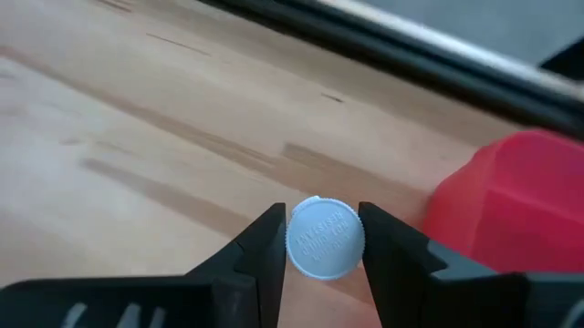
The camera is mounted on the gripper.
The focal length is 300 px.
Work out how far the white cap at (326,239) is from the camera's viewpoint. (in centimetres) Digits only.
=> 9.5
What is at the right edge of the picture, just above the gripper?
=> It is a blurry red object that looks like a plastic container.
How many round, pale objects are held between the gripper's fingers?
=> There is one round, pale object between the fingers.
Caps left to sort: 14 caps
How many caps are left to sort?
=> There are 14 caps left to sort.
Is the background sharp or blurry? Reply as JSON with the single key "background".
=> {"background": "blurry"}
